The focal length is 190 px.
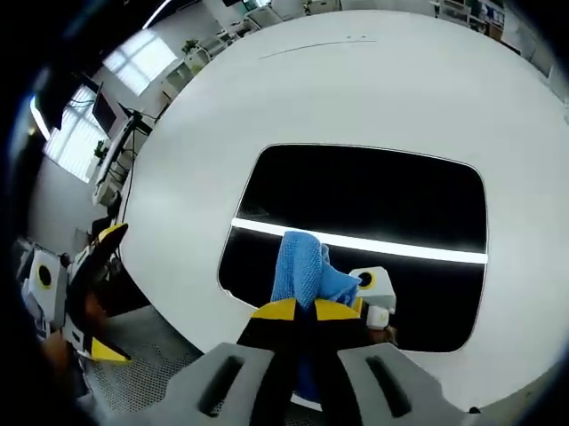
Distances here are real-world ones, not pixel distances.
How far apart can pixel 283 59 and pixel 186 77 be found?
3934 millimetres

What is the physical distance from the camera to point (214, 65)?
546 millimetres

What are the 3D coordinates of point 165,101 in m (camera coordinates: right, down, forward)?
(-2.590, -2.309, 2.567)

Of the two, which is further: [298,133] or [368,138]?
[298,133]

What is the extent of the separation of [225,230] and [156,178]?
0.894 feet

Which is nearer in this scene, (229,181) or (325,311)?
(325,311)

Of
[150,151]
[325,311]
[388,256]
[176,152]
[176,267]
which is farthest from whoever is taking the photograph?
[150,151]

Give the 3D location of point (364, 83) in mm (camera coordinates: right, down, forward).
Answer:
(100, -188, 203)

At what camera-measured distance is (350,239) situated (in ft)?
0.45

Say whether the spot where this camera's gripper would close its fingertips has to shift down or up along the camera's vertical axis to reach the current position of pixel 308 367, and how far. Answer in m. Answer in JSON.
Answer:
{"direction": "down", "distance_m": 0.025}

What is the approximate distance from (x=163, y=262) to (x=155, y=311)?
0.08 meters

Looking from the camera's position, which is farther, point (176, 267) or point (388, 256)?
point (176, 267)

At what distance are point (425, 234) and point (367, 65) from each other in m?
0.29

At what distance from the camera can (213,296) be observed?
169 mm

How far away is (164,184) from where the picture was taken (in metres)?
0.29

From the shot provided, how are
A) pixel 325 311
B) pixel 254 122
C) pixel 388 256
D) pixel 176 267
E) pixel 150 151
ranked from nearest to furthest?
pixel 325 311 → pixel 388 256 → pixel 176 267 → pixel 254 122 → pixel 150 151

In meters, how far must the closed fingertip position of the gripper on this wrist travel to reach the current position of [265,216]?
0.08

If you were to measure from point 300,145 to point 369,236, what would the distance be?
11.6cm

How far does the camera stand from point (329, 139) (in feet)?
0.60

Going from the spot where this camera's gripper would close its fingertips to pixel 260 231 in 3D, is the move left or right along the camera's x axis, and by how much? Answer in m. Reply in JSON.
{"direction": "left", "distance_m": 0.042}

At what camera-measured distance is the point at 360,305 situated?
11.0 centimetres

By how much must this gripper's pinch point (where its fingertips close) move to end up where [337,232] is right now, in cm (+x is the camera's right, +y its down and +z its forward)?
(2.2, -4.2, 1.5)

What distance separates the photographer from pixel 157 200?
280mm

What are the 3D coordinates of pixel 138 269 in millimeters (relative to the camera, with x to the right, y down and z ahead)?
(-289, 99, 246)

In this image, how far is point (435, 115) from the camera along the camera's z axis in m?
0.15

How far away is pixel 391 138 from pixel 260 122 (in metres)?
0.17

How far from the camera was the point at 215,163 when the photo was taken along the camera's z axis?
241mm
